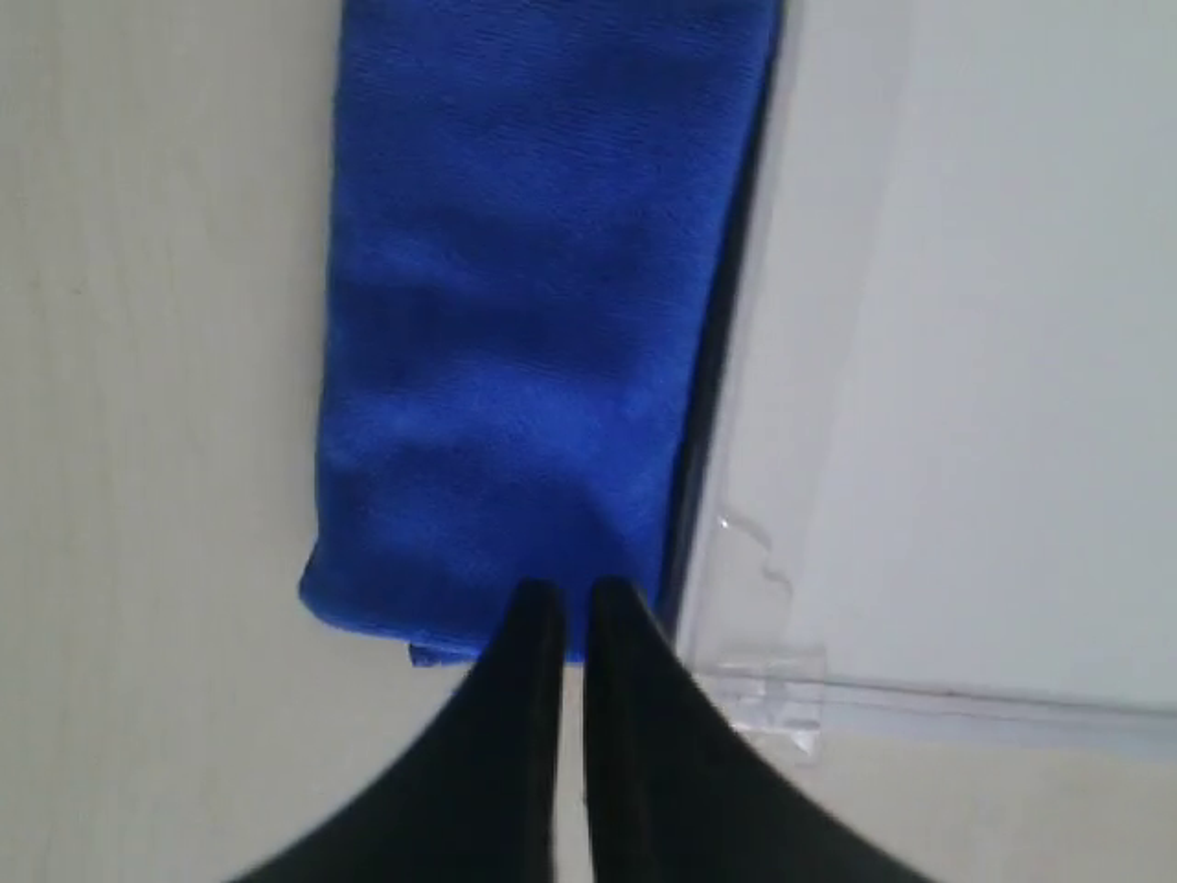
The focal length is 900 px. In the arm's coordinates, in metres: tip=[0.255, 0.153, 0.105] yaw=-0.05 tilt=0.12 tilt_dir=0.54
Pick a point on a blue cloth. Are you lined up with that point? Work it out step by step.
Blue cloth: pixel (541, 151)
Going straight down, the gripper lands at: (542, 443)
Error right in the picture ≈ -0.001 m
Error up in the picture ≈ 0.062 m
Picture right, in the arm's axes = (cos(yaw), sin(yaw)) = (cos(-0.05), sin(-0.05)) = (0.999, -0.050)
Picture up, in the arm's axes = (-sin(yaw), cos(yaw)) = (0.050, 0.999)
Move = error right × picture right + error up × picture up = -0.001 × (0.999, -0.050) + 0.062 × (0.050, 0.999) = (0.002, 0.062) m
New position = tip + move = (0.255, 0.153) + (0.002, 0.062) = (0.257, 0.215) m
Distance to move = √(0.002² + 0.062²) = 0.062 m
Lined up (within 0.02 m)? 0.062 ≥ 0.02, so no
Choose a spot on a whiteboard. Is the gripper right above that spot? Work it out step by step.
Whiteboard: pixel (949, 433)
Going straight down, the gripper lands at: (542, 443)
Error right in the picture ≈ 0.107 m
Error up in the picture ≈ -0.007 m
Picture right, in the arm's axes = (cos(yaw), sin(yaw)) = (cos(-0.05), sin(-0.05)) = (0.999, -0.050)
Picture up, in the arm's axes = (-sin(yaw), cos(yaw)) = (0.050, 0.999)
Move = error right × picture right + error up × picture up = 0.107 × (0.999, -0.050) + (-0.007) × (0.050, 0.999) = (0.107, -0.012) m
New position = tip + move = (0.255, 0.153) + (0.107, -0.012) = (0.362, 0.141) m
Distance to move = √(0.107² + (-0.012)²) = 0.108 m
Lined up (within 0.02 m)? 0.108 ≥ 0.02, so no
